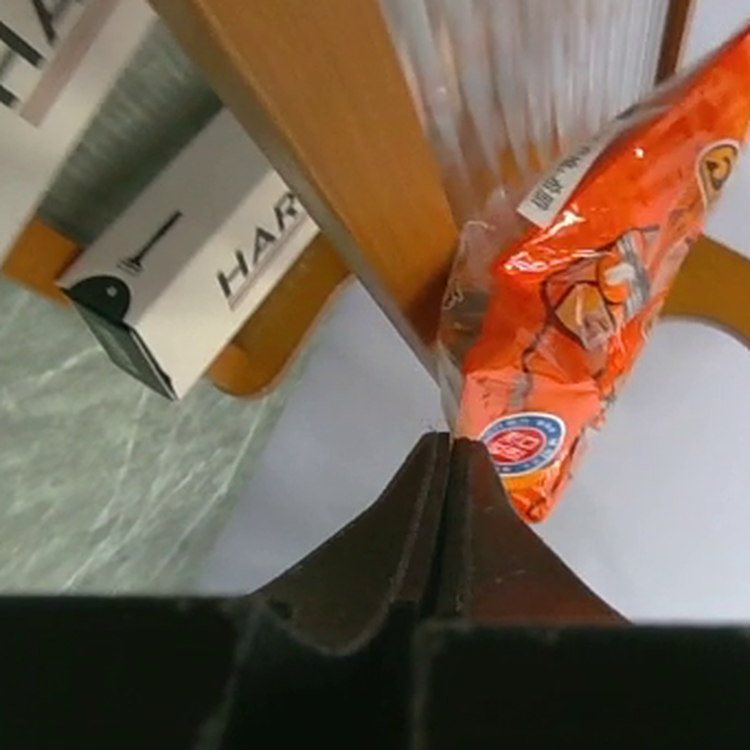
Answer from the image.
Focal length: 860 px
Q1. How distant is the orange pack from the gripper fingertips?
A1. 3cm.

